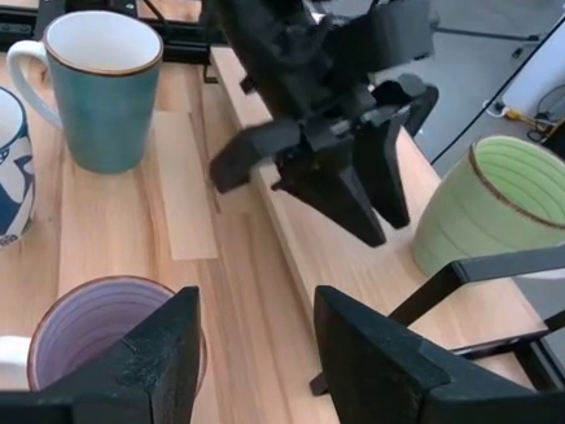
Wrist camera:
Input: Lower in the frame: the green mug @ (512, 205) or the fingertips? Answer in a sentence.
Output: The fingertips are lower in the frame.
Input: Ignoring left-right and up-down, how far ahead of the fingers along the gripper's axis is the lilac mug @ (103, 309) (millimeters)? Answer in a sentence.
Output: The axial distance from the jaws to the lilac mug @ (103, 309) is 110 mm.
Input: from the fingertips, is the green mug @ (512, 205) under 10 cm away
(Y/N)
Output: N
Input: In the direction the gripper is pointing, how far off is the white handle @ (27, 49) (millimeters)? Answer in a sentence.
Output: Ignoring sideways offset, the white handle @ (27, 49) is ahead of the fingertips along the gripper's pointing direction by 278 mm.
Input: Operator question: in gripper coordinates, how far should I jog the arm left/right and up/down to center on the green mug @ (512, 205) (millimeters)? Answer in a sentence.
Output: In gripper coordinates, pointing the fingers straight at the green mug @ (512, 205) calls for a shift of 170 mm right and 22 mm down.
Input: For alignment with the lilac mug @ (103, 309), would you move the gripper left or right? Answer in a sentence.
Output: The lateral correction needed for the lilac mug @ (103, 309) is to the left.
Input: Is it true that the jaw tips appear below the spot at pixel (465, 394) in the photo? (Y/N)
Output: N.
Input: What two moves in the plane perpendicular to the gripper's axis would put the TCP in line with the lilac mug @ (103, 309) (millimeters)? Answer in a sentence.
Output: In the gripper's frame, pointing the fingers straight at the lilac mug @ (103, 309) calls for a shift of 79 mm left and 70 mm down.
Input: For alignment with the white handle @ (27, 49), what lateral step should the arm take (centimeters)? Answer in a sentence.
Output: The TCP must translate sideways to align with the white handle @ (27, 49), by 17.3 cm left.
